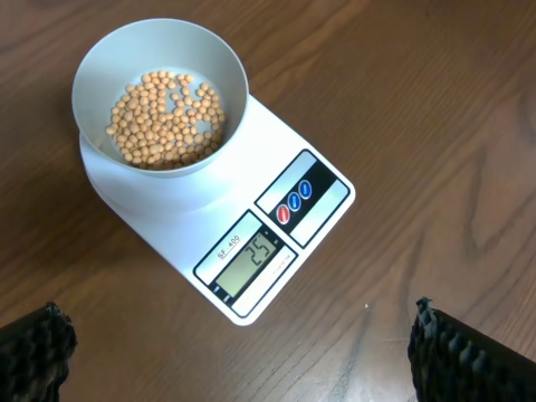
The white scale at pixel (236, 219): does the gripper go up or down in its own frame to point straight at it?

down

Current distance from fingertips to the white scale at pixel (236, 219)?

197 millimeters

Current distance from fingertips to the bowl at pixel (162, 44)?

249 millimeters

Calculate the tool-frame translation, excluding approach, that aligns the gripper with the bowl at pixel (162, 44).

left 62 millimeters, then up 58 millimeters

